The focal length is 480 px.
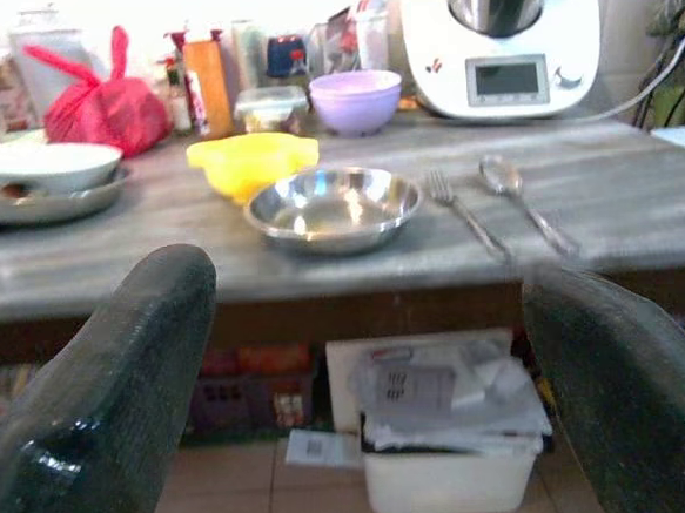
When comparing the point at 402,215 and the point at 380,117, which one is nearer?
the point at 402,215

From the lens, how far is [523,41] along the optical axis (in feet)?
2.344

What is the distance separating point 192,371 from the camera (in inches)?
3.43

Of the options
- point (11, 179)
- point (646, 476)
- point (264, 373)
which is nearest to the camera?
point (646, 476)

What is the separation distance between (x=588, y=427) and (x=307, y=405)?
41.08 inches

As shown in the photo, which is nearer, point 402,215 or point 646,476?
point 646,476

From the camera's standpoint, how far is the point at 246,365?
3.357 feet

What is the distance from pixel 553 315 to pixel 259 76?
2.983 feet

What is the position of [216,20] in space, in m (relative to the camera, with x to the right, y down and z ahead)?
(-0.237, -0.446, 0.882)

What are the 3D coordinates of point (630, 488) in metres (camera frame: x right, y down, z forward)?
(0.042, 0.034, 0.070)

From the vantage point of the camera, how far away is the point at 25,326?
1.258 feet

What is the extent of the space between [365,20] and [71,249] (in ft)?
2.115

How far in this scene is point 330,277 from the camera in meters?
0.374

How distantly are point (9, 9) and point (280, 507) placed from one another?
3.497 feet

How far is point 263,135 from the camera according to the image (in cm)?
53.4

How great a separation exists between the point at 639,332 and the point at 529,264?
0.319m

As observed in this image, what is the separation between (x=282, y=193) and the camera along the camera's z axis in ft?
1.517

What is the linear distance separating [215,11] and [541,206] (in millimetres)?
728

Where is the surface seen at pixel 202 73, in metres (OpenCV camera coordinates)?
(-0.203, -0.266, 0.680)

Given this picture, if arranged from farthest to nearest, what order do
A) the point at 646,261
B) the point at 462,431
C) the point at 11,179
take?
the point at 462,431 → the point at 11,179 → the point at 646,261

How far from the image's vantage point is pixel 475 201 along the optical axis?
1.540 ft

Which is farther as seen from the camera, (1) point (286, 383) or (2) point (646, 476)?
(1) point (286, 383)

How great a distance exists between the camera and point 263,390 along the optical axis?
1038 mm
